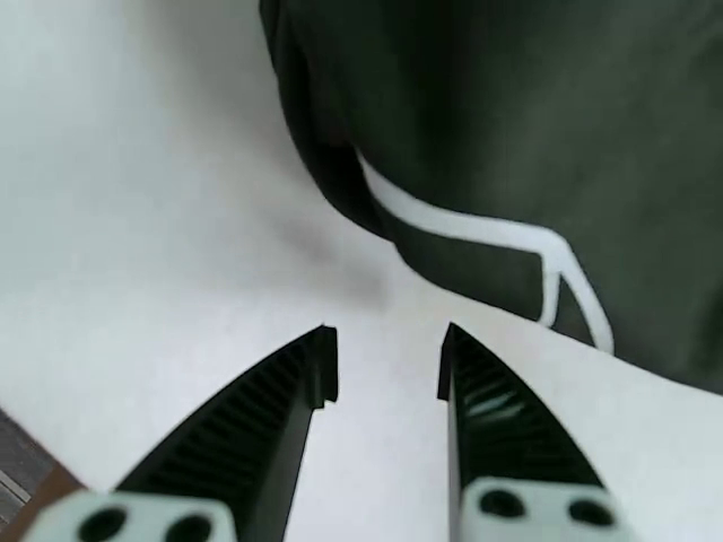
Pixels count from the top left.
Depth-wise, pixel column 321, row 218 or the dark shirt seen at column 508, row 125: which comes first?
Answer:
The dark shirt seen at column 508, row 125.
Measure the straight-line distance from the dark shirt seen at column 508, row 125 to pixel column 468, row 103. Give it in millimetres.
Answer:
~6 millimetres.
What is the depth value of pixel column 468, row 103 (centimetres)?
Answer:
~6.3 centimetres.
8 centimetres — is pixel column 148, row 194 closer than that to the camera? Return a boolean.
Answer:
False
